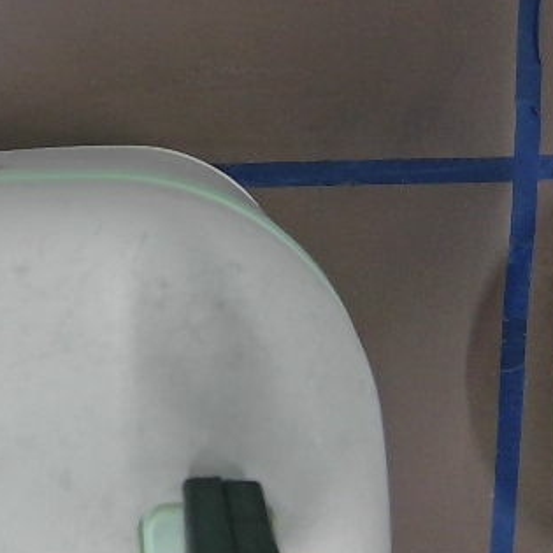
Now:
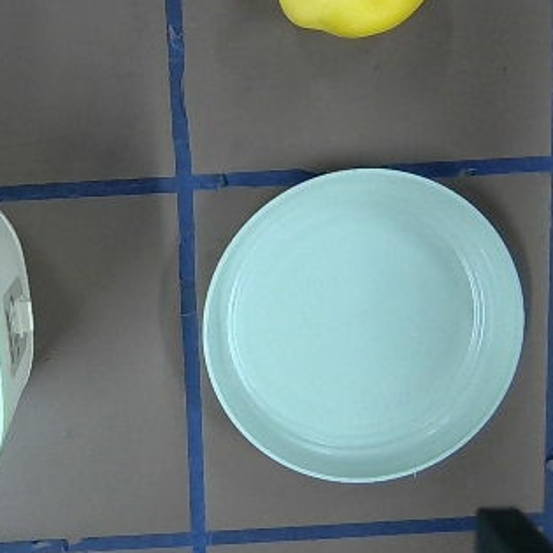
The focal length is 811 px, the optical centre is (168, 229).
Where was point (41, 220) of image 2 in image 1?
[301, 217]
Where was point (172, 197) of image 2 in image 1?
[505, 188]
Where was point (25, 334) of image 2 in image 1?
hidden
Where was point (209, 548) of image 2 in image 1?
out of view
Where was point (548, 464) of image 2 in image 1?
out of view
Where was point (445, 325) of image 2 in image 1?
out of view
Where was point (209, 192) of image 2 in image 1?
out of view
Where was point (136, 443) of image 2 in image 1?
out of view
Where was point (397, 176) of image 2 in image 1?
out of view
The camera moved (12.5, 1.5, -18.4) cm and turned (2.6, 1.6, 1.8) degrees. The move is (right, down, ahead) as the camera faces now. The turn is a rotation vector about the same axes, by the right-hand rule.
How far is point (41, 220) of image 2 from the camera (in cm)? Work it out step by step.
Match in image 1: (301, 217)
Lens distortion: small
Without the rotation = (301, 217) rotated by (-2.6, -1.6, -1.8) degrees = (278, 250)
Shift in x = 278 - 41 = 237 px
Pixels from centre = 278 - 168 = 110 px
Depth = (focal length * move right - pixels from centre * move ahead) / shift = (811 * 12.5 - 110 * (-18.4)) / 237 = (10137.5 - (-2024)) / 237 = 12161.5 / 237 = 51.3 cm
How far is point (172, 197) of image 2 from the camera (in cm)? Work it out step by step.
Match in image 1: (505, 188)
Lens distortion: small
Without the rotation = (505, 188) rotated by (-2.6, -1.6, -1.8) degrees = (477, 215)
Shift in x = 477 - 172 = 305 px
Pixels from centre = 477 - 168 = 309 px
Depth = (focal length * move right - pixels from centre * move ahead) / shift = (811 * 12.5 - 309 * (-18.4)) / 305 = (10137.5 - (-5685.6)) / 305 = 15823.1 / 305 = 51.9 cm
